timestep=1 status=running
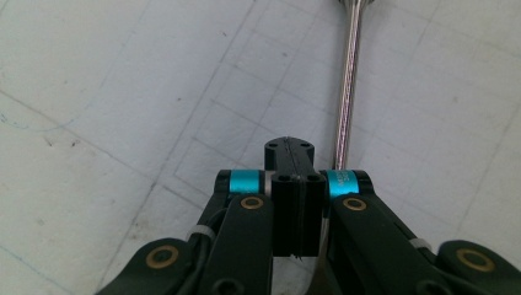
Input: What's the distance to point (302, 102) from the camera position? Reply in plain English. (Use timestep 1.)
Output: The scene depth at point (302, 102) is 123 mm.
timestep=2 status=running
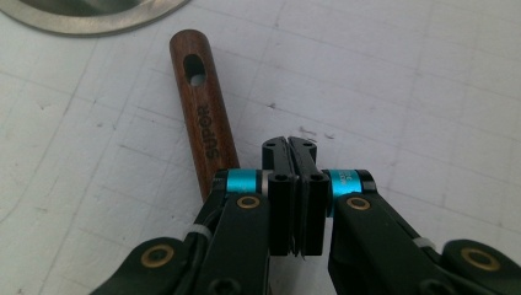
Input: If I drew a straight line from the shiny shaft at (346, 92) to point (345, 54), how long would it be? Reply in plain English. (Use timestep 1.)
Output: In the real scene, the shiny shaft at (346, 92) and point (345, 54) are separated by 18 mm, point to point.
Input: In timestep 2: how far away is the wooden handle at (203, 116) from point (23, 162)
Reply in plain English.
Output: The distance from point (23, 162) to the wooden handle at (203, 116) is 88 mm.
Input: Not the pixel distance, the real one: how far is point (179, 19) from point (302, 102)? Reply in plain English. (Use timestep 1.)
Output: The 3D distance between point (179, 19) and point (302, 102) comes to 76 mm.
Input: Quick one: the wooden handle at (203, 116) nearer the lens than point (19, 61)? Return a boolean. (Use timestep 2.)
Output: True
